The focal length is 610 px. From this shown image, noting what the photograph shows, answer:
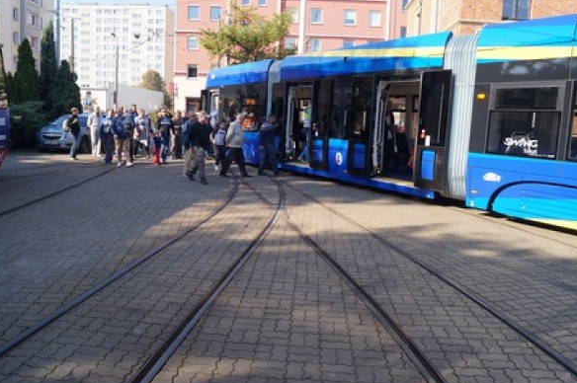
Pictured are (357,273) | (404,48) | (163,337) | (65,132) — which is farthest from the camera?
(65,132)

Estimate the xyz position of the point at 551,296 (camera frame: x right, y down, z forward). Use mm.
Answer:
(2720, 1087, 6261)

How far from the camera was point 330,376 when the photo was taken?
4102 mm

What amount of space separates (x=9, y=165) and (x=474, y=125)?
46.7 ft

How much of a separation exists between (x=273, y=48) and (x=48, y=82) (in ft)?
46.8

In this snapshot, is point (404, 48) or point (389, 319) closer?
point (389, 319)

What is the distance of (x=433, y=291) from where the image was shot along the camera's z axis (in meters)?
6.27

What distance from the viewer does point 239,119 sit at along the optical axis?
55.3ft

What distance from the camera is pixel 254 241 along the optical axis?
8.41 meters

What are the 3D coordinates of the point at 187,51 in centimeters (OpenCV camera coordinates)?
(-1086, -1499, 6529)

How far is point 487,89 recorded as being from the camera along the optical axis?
10817mm

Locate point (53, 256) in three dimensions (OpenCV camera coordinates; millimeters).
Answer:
(-2752, 759, 7173)

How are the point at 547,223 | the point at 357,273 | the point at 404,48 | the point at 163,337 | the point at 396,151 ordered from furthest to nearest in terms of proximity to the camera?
the point at 396,151, the point at 404,48, the point at 547,223, the point at 357,273, the point at 163,337

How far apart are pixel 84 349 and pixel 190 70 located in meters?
64.1

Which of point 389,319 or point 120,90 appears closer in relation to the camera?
point 389,319

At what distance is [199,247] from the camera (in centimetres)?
794

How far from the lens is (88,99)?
40.1 metres

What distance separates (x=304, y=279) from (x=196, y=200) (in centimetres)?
592

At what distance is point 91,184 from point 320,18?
54.9 meters

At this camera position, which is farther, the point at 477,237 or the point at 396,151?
the point at 396,151

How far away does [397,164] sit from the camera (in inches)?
597

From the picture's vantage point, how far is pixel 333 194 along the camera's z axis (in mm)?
13880

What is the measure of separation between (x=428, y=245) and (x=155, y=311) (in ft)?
14.9
